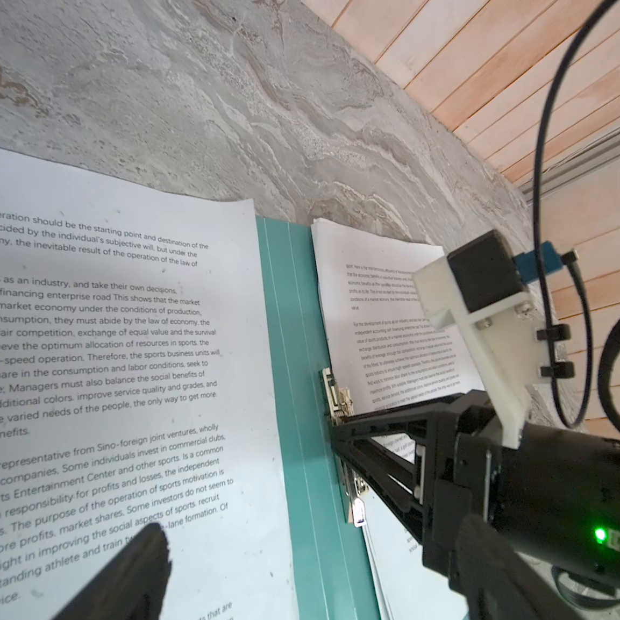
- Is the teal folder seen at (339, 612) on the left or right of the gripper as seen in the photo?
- Right
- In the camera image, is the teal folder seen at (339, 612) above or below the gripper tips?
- Below
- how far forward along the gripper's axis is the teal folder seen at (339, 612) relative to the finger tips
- Approx. 6.1 cm
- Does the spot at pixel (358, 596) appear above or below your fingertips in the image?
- Below
